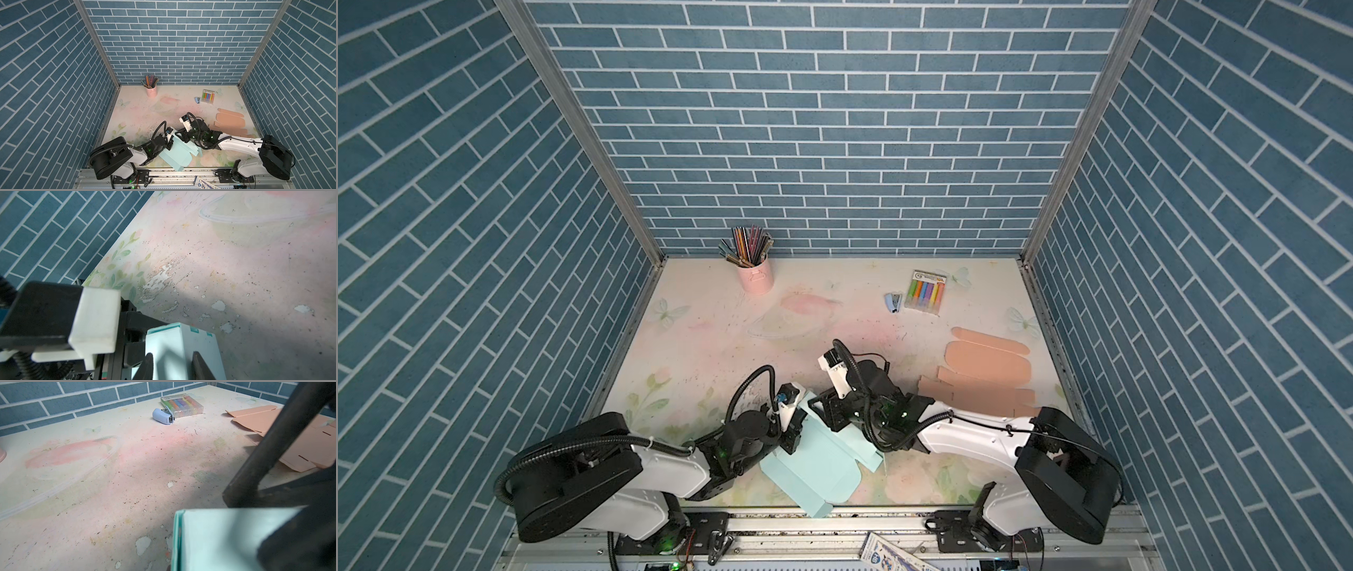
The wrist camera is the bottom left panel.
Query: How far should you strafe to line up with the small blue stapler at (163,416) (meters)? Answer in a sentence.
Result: The arm's lateral step to align the jaws with the small blue stapler at (163,416) is 0.036 m left.
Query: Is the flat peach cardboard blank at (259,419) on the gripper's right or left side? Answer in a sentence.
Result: Relative to the end effector, the flat peach cardboard blank at (259,419) falls on the right.
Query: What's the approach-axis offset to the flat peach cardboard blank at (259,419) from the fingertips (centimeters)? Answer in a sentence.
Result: The fingertips would draw even with the flat peach cardboard blank at (259,419) after a forward move of 36.7 cm.
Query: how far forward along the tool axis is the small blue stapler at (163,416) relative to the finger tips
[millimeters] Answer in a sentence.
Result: The small blue stapler at (163,416) lies ahead of the gripper tips, along the gripper axis, by 351 mm.
